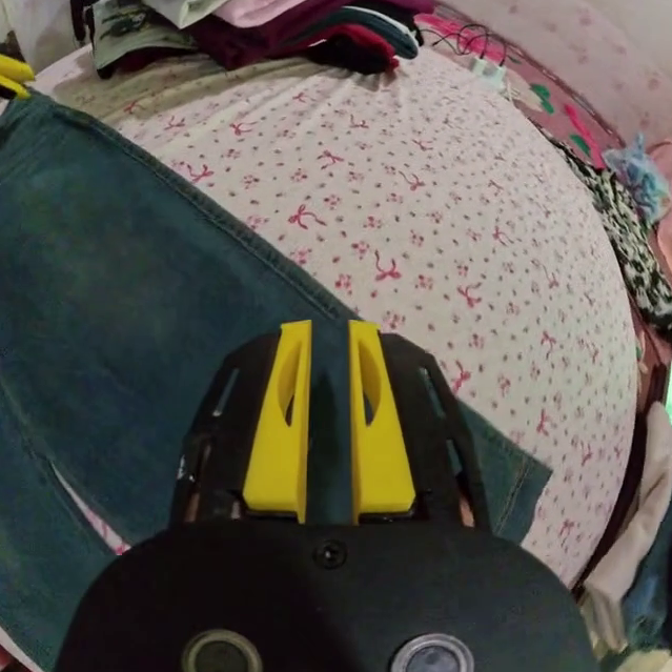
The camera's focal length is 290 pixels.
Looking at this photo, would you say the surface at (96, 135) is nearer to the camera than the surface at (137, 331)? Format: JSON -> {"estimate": false}
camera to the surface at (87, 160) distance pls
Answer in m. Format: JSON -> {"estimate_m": 0.258}
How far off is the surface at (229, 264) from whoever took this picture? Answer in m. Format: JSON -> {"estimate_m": 0.259}
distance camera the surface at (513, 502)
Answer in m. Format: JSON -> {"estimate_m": 0.253}
